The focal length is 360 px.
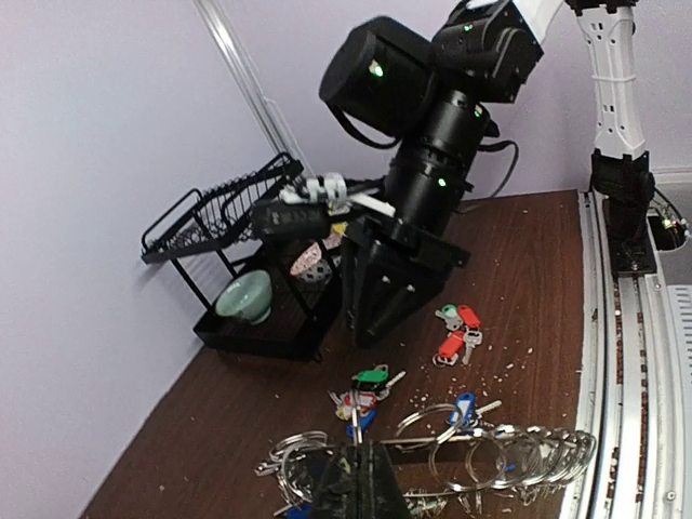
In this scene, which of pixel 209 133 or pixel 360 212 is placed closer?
pixel 360 212

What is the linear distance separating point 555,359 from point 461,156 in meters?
0.284

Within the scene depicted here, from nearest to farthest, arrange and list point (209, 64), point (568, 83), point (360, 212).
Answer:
point (360, 212)
point (568, 83)
point (209, 64)

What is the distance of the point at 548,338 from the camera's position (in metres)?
0.405

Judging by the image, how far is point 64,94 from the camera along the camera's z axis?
476 millimetres

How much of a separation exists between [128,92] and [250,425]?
2.232 feet

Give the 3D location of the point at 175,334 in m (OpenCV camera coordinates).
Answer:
(-0.373, 0.133, 0.681)

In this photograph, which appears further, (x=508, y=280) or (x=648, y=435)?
(x=508, y=280)

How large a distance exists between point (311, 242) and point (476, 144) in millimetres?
622

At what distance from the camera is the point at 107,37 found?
52.6 centimetres

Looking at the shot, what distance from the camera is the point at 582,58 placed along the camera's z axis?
0.479 metres

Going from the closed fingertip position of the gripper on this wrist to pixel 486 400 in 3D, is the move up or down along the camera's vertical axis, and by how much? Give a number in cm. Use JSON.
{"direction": "down", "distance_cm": 9.7}

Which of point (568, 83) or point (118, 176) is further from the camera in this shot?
point (118, 176)

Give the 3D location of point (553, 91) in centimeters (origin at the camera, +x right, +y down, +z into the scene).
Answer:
(35.6, -32.4, 53.9)

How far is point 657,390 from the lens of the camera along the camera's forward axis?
0.279m

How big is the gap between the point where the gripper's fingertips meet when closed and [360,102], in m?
0.192

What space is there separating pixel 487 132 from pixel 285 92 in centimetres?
72.6

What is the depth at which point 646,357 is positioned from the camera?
1.047 feet

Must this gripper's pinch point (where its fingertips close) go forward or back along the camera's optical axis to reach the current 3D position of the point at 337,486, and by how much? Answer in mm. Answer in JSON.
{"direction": "back", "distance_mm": 25}

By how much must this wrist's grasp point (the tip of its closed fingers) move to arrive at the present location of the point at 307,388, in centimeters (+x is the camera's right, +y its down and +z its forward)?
(-7.3, 12.2, 41.9)

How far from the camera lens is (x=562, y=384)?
0.350 metres

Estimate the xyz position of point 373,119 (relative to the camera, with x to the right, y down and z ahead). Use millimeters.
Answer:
(11, -96, 220)

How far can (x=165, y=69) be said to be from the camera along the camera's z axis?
2.144ft

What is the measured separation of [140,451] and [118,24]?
867 millimetres

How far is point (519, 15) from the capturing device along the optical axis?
20.8 cm

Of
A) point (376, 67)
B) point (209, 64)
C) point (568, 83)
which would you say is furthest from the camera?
point (209, 64)

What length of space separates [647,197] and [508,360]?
29.3 cm
